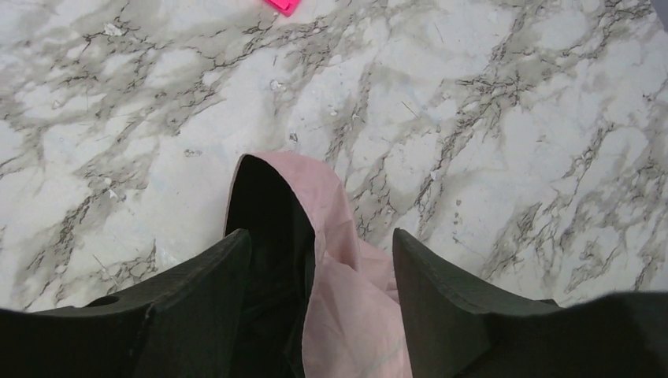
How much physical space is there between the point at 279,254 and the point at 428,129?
18.2 cm

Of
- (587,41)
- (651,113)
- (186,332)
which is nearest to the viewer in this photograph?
(186,332)

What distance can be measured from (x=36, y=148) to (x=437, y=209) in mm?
314

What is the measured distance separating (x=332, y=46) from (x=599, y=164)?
32.6cm

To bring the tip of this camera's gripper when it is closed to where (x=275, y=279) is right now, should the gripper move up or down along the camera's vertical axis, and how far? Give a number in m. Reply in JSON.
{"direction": "down", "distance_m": 0.040}

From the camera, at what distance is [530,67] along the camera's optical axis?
356mm

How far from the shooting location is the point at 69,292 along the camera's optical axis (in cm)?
23.2

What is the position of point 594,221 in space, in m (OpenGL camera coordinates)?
(0.285, -0.032, -0.375)

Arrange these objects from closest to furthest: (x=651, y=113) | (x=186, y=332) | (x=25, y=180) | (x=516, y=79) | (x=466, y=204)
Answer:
1. (x=186, y=332)
2. (x=25, y=180)
3. (x=466, y=204)
4. (x=516, y=79)
5. (x=651, y=113)

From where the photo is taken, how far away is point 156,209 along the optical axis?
0.25 m

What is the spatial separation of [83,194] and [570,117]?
0.46m

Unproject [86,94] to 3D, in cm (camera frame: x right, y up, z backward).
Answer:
(-17.8, 7.0, -23.9)

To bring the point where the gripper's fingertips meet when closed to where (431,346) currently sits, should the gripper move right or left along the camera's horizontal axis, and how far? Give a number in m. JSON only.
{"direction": "right", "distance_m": 0.032}

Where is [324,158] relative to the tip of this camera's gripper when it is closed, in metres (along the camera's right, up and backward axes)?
(-0.004, 0.048, -0.139)

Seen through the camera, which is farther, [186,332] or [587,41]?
[587,41]

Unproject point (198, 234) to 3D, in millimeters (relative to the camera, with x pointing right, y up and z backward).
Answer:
(-105, -31, -258)

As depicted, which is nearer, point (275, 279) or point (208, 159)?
point (275, 279)

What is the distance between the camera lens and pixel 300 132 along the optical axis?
0.28 meters

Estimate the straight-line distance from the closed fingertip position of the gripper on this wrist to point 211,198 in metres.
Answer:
0.14

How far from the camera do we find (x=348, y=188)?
0.963ft

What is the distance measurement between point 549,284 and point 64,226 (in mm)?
434

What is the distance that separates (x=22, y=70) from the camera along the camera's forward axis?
0.23 metres

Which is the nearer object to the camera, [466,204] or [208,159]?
[208,159]

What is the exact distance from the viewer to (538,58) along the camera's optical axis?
36.0 cm

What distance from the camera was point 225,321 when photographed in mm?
112

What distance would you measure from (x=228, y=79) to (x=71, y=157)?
0.12 metres

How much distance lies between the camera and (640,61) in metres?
0.41
